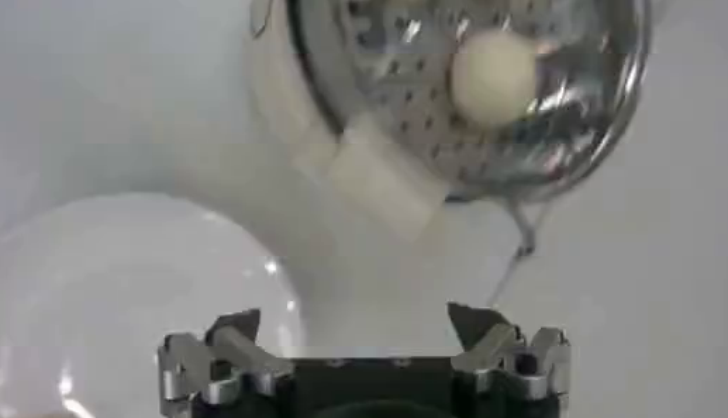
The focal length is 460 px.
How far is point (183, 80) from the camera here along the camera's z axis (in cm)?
41.6

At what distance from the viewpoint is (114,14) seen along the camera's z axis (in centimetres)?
38.7

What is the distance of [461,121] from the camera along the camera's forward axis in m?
0.388

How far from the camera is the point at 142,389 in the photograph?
15.83 inches

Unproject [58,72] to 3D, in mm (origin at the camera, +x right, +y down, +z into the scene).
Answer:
(-258, -115, 367)

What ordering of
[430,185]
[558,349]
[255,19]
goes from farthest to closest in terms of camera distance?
[255,19] → [430,185] → [558,349]

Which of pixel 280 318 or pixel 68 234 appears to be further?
pixel 280 318

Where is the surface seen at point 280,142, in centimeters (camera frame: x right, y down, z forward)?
(-8.5, -6.7, 46.2)

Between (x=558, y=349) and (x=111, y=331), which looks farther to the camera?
(x=111, y=331)

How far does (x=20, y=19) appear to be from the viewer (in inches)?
13.92

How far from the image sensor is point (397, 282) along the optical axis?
1.748 ft

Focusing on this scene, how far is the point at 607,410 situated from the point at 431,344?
0.196m

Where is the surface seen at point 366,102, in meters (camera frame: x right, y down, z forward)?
(0.001, -0.067, 0.288)

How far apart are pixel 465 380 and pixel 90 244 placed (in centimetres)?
35.5

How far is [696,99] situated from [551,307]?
309 mm

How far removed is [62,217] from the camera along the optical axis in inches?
13.79

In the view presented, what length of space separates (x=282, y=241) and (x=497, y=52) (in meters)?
0.264

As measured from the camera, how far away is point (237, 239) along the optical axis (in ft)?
1.376

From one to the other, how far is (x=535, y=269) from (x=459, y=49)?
33.7 cm

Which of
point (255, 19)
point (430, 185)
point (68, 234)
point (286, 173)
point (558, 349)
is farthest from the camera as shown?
point (286, 173)

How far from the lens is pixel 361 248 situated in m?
0.509

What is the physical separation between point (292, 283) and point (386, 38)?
256 mm

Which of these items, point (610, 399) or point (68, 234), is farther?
point (610, 399)
